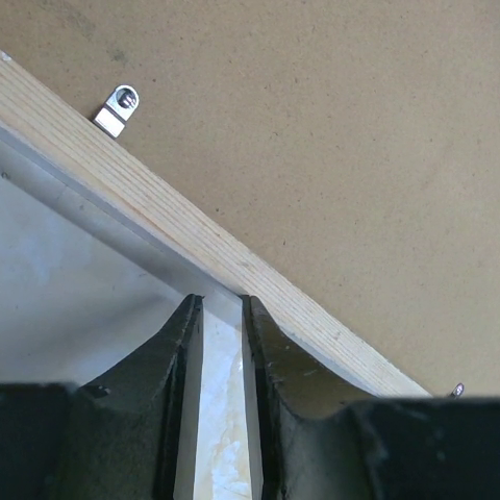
[INFO] the small metal clip at (121, 104) approach depth from fingertips (cm): 3.4
[INFO] jaw tip to the brown backing board at (400, 140) distance (cm): 11.1
[INFO] the small metal clip at (121, 104) left/right from fingers (cm; count right as positive): -2.9
